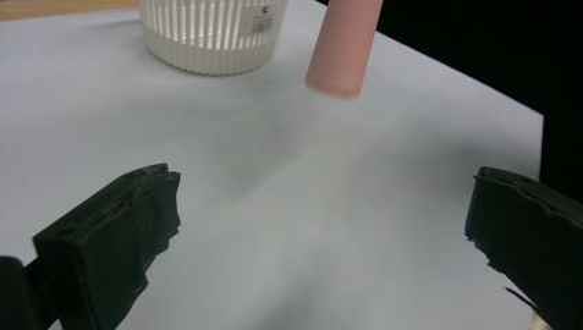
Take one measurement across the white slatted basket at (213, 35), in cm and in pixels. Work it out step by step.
Actual size ≈ 13.7 cm
Edge pixels: (145, 37), (278, 37)
Size in the image = 278 - 145 = 133 px
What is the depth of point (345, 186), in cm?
24.4
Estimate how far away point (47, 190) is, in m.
0.178
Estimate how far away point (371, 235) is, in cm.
21.4
